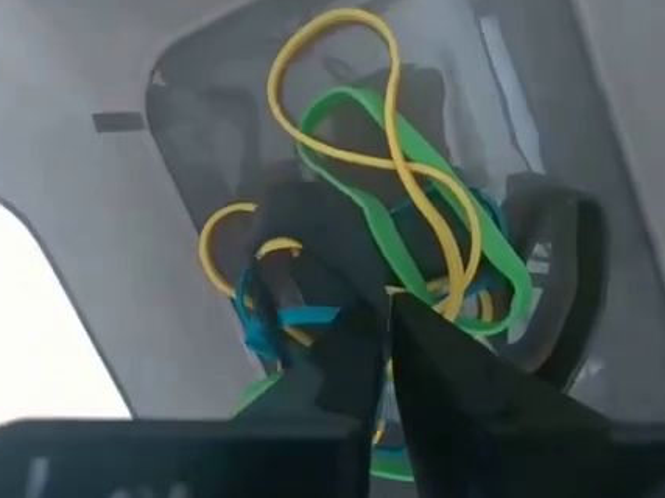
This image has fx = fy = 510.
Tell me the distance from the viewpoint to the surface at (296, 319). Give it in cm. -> Looks like 13.2 centimeters.
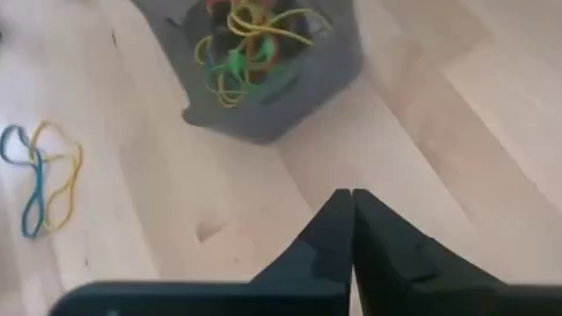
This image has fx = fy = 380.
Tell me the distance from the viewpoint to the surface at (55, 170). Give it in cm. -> Looks like 40.0 centimeters.
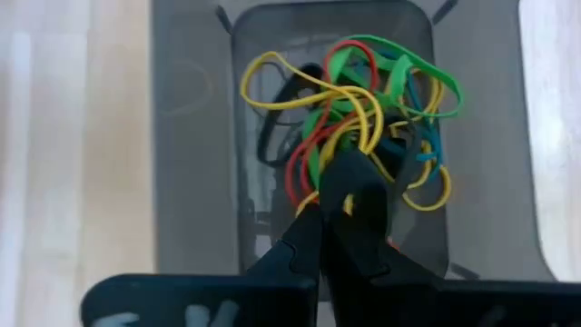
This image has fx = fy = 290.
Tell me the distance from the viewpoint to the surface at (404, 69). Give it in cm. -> Looks like 14.2 centimeters.
